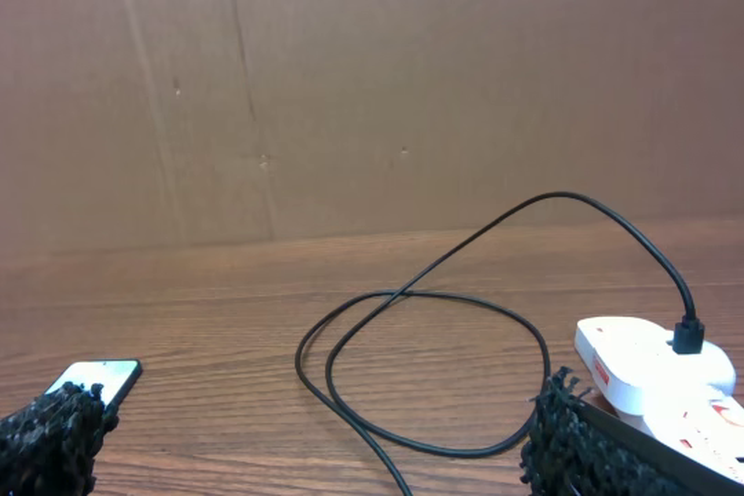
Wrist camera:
For the fingertips to be even with the strip at (656,365), the arm must advance 14.5cm.
The sideways correction needed to align the end effector with the strip at (656,365) is 20.3cm to the right.
